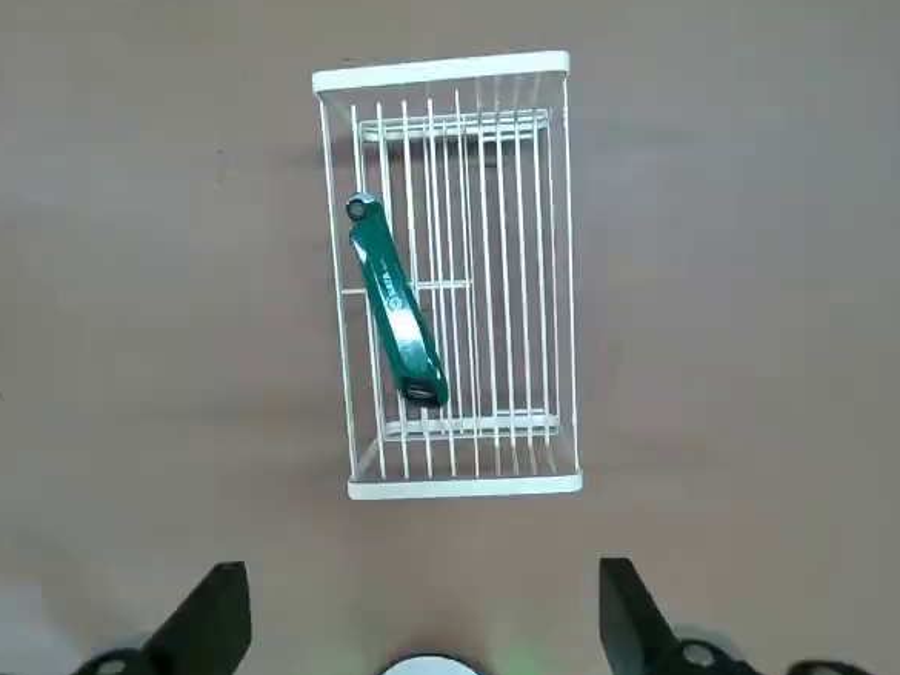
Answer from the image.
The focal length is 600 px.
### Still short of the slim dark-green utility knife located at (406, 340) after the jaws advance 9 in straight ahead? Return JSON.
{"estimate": true}

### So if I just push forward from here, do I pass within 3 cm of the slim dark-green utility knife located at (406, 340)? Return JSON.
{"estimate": false}

